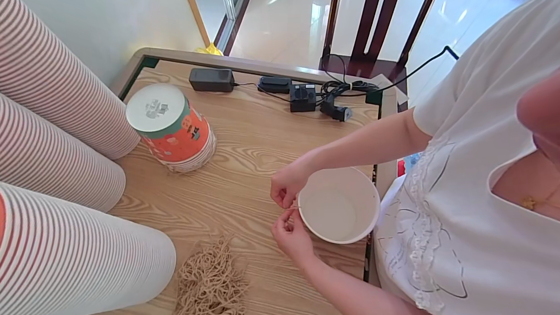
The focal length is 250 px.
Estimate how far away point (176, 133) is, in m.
0.562
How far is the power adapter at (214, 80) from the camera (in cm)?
78.6
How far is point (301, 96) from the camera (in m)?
0.723
